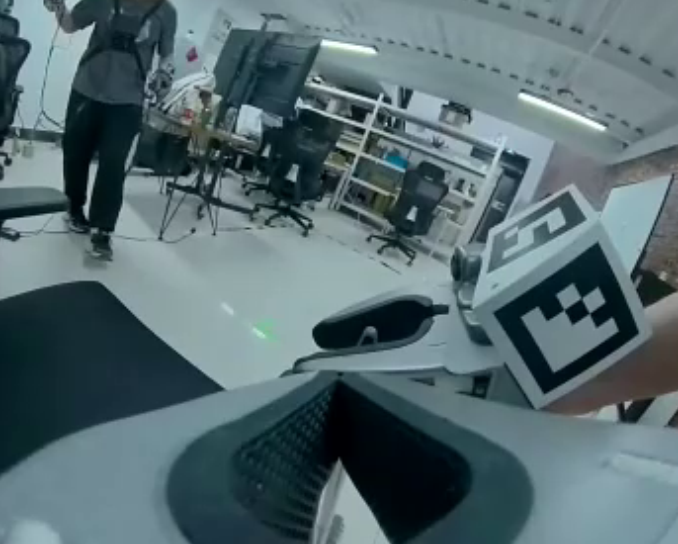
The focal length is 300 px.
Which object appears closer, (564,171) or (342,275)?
(342,275)

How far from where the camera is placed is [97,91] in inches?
38.50

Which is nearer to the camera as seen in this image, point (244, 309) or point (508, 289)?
point (508, 289)

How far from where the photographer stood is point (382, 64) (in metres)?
4.050

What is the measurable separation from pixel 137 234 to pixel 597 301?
198.9cm

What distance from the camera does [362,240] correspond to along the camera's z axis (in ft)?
11.678

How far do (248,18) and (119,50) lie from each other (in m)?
3.283

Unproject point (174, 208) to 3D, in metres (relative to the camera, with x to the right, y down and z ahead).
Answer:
(-1.298, -0.474, 2.125)

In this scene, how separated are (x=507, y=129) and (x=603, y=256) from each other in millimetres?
5211

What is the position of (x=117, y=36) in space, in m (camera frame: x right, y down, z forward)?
(-1.007, -1.023, 0.887)

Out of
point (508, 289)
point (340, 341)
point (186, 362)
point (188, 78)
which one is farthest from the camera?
point (188, 78)

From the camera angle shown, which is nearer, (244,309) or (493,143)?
(244,309)

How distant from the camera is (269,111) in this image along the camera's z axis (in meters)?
2.044

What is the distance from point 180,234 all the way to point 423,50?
13.843 feet

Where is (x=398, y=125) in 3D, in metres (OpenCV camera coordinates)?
(0.922, -2.216, 4.143)

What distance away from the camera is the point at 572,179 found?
12.312 ft

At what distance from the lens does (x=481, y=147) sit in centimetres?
367.9

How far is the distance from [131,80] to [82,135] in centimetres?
37.5

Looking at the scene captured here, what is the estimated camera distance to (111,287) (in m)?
1.114

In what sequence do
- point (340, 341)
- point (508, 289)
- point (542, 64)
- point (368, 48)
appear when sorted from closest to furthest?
point (508, 289), point (340, 341), point (542, 64), point (368, 48)

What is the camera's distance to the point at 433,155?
3.948m

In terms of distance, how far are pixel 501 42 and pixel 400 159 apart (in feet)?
6.777

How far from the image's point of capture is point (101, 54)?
905 millimetres
